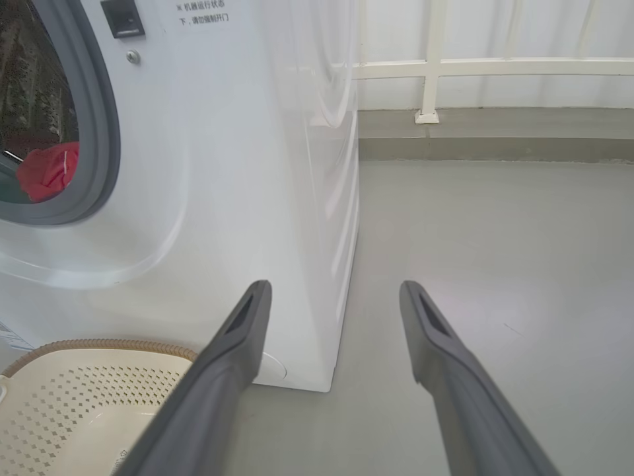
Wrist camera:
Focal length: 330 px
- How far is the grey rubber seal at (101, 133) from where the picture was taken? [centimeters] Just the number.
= 26.4
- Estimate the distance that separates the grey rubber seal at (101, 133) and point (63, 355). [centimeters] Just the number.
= 34.2
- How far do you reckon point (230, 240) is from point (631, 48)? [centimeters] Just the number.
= 130.4
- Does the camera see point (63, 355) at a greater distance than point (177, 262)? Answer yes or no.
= Yes
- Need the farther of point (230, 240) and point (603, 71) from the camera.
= point (603, 71)
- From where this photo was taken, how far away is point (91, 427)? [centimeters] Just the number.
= 47.1
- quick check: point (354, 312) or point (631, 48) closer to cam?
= point (354, 312)
